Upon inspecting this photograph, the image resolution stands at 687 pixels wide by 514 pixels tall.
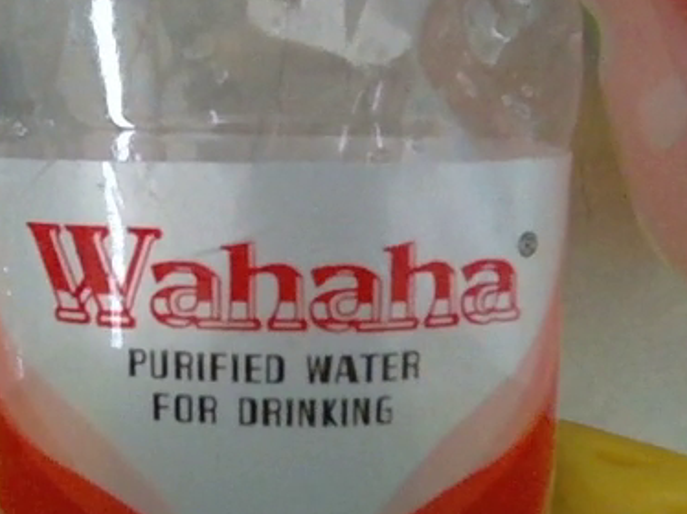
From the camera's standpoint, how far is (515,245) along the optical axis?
0.214ft

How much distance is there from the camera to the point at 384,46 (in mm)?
60

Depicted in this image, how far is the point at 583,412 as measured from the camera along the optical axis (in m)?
0.129

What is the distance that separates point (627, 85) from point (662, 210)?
1.5cm

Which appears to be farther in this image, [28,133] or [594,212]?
[594,212]

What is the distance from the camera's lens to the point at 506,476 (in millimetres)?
69

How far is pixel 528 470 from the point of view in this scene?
0.071 meters

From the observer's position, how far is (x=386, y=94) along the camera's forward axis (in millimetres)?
60

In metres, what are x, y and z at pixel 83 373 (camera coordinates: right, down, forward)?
(-0.022, 0.010, 0.059)

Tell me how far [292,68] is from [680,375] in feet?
0.324

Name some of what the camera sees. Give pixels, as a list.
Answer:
- clear Wahaha bottle (267, 298)

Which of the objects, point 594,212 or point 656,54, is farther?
point 594,212

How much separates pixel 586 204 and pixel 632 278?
0.048 feet

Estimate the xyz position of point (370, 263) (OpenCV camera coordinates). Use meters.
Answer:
(0.002, 0.000, 0.059)

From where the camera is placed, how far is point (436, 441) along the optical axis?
6.4 cm

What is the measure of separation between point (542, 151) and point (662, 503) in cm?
3.6

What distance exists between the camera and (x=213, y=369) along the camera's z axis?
59mm
